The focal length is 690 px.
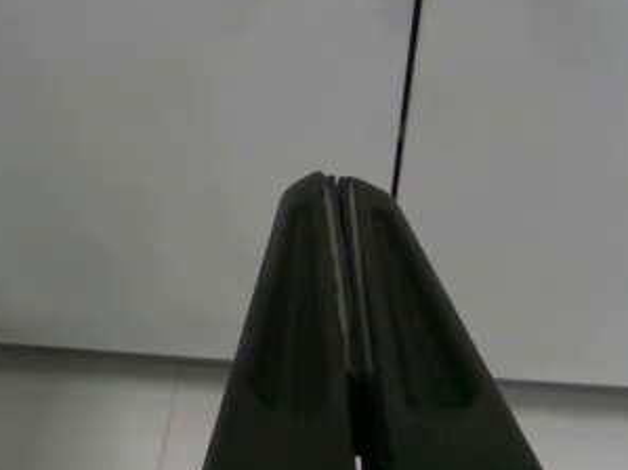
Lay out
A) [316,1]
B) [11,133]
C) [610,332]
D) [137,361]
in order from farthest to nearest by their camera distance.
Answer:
1. [137,361]
2. [610,332]
3. [11,133]
4. [316,1]

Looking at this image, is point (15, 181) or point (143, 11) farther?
point (15, 181)

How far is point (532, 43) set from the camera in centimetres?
41.0

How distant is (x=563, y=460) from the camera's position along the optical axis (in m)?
0.781

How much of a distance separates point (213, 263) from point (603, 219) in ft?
1.048

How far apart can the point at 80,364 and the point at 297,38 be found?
565 millimetres

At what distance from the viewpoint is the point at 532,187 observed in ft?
1.676

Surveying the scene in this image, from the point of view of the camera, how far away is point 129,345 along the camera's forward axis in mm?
723

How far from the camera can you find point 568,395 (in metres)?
0.825

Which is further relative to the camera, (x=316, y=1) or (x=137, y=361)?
(x=137, y=361)

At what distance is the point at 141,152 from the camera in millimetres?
491

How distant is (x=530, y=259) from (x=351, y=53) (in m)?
0.260

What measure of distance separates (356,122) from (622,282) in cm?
29.6

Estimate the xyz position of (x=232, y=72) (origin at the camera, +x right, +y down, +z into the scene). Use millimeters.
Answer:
(-52, -104, 433)

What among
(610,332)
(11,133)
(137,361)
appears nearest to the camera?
(11,133)

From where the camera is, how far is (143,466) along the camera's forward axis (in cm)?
75.2

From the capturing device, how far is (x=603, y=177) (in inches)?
19.74

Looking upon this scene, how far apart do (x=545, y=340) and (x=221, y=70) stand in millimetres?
439

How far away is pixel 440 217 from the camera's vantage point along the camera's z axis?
537 millimetres

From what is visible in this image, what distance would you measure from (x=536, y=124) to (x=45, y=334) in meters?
0.529

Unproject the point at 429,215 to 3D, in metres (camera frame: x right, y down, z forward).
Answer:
(0.089, -0.016, 0.534)

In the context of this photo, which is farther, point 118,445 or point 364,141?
point 118,445

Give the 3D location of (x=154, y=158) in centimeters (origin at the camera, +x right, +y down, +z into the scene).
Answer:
(-11.7, -5.7, 49.7)
